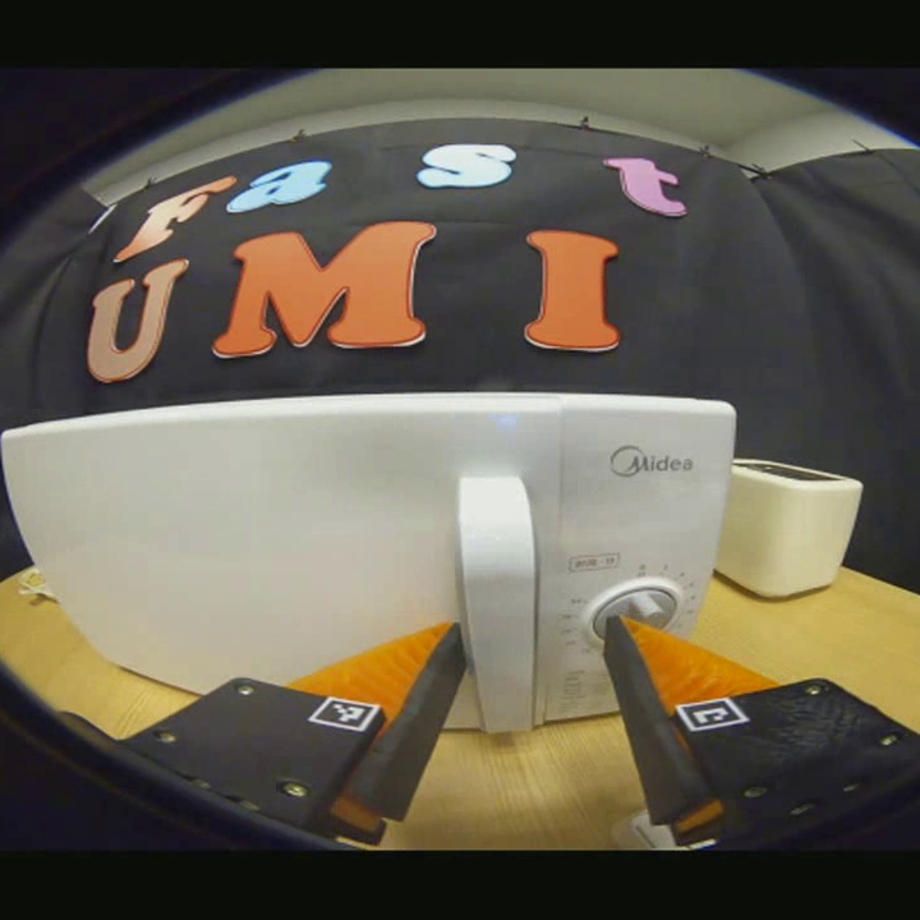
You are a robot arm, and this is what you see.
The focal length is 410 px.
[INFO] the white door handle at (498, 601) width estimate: 2.3 centimetres
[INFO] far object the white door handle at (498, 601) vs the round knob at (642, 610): the round knob
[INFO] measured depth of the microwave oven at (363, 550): 13.0 centimetres
